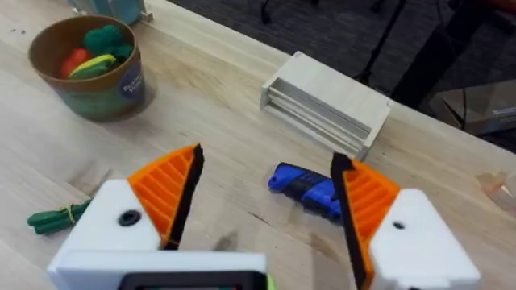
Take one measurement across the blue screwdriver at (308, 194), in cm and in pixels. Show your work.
True size ≈ 5.0 cm
Endpoints: (303, 207), (317, 172)
Apparent size = √((317 − 303)² + (207 − 172)²) = 38 px
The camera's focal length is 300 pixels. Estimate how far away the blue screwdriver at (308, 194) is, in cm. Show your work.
Distance = focal length × true size / apparent size = 300 × 5.0 / 38 = 39.5 cm
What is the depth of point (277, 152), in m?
0.455
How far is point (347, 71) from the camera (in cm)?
189.2
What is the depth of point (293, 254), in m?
0.375
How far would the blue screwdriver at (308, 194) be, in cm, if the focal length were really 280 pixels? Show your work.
Distance = focal length × true size / apparent size = 280 × 5.0 / 38 = 36.8 cm
